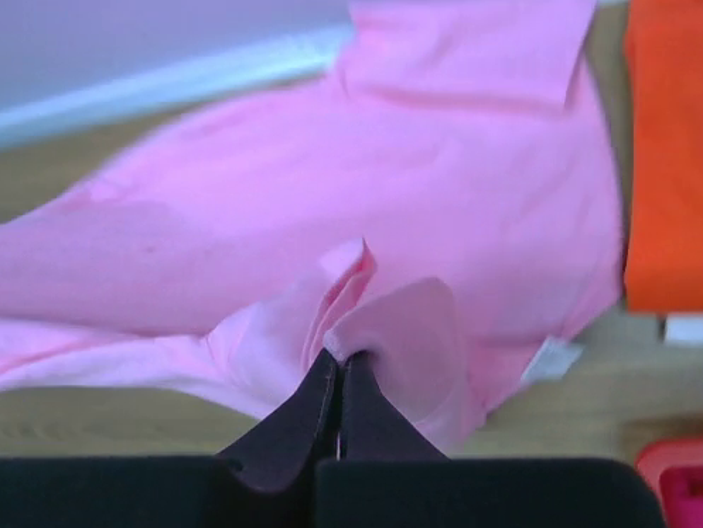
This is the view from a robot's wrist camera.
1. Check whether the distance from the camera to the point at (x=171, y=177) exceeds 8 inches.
yes
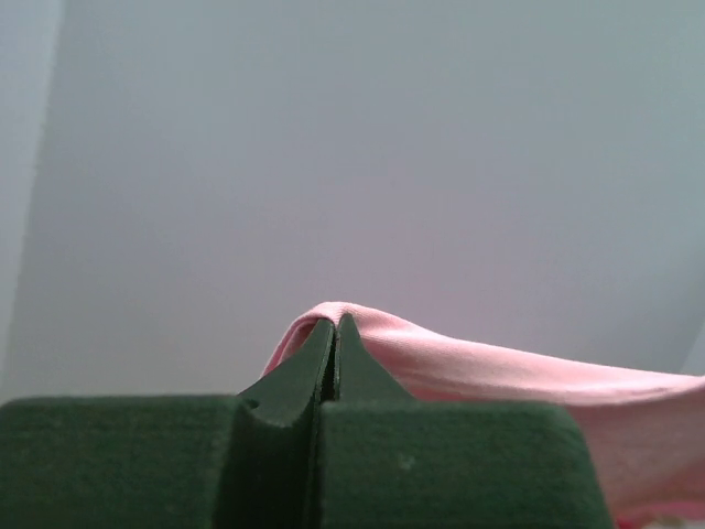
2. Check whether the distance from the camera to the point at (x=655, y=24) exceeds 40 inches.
no
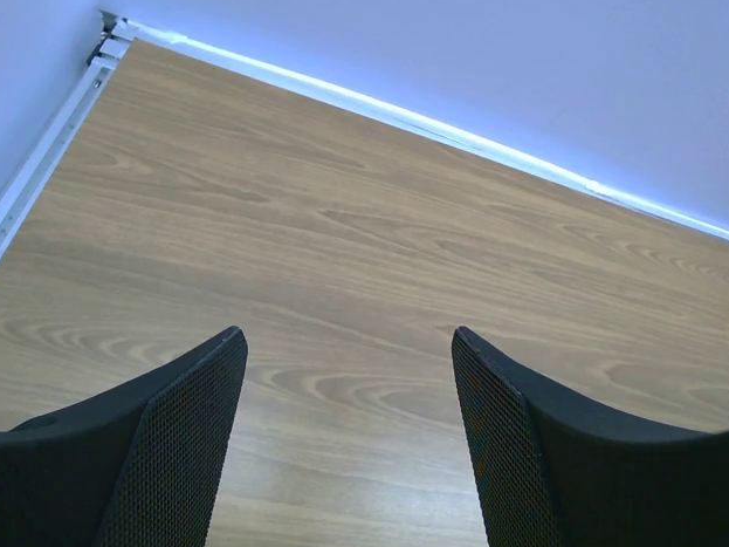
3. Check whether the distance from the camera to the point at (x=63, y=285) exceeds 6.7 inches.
yes
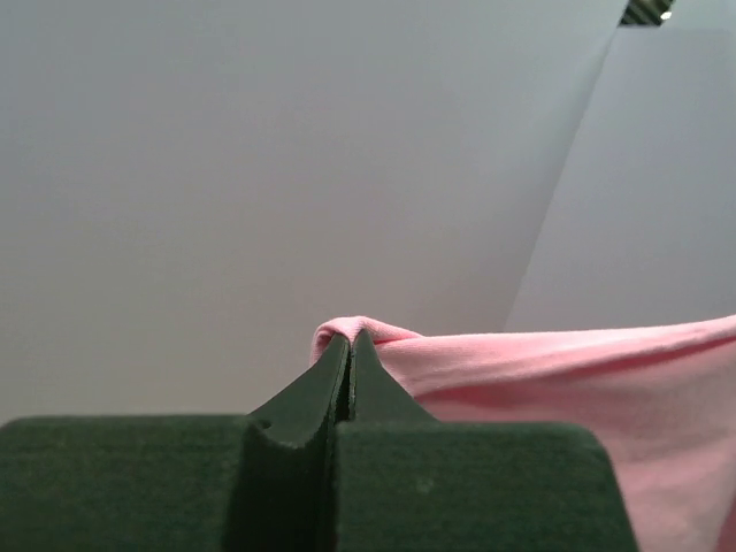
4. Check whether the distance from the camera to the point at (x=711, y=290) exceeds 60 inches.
no
